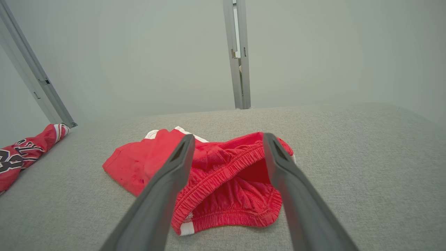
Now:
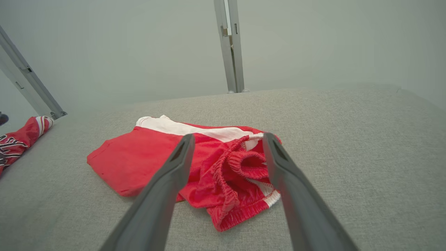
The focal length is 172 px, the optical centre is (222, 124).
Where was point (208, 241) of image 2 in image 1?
[226, 242]
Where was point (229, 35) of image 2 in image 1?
[238, 57]
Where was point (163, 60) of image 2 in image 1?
[175, 78]
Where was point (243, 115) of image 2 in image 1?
[253, 128]
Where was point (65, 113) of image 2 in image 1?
[76, 125]
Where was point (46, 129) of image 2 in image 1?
[62, 137]
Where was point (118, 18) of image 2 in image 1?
[137, 39]
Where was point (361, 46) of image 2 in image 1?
[361, 70]
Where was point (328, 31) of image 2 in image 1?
[330, 55]
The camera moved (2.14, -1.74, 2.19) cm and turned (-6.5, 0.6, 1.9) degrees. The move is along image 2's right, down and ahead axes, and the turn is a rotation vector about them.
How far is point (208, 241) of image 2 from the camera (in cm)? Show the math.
In image 1: (226, 242)
Lens distortion: small
Without the rotation = (226, 242) rotated by (6.5, -0.6, -1.9) degrees = (227, 215)
Parallax in y = 215 - 241 = -26 px
Pixels from centre = 215 - 124 = 91 px
Depth = (focal length * move down - pixels from centre * move ahead) / parallax = (172 * (-1.74) - 91 * 2.19) / (-26) = (-299.28 - 199.29) / (-26) = -498.57 / (-26) = 19.2 cm
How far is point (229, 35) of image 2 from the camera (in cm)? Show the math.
In image 1: (238, 57)
Lens distortion: small
Without the rotation = (238, 57) rotated by (6.5, -0.6, -1.9) degrees = (234, 33)
Parallax in x = 234 - 229 = 5 px, too small to triangulate
Estimated depth: about 65.2 cm
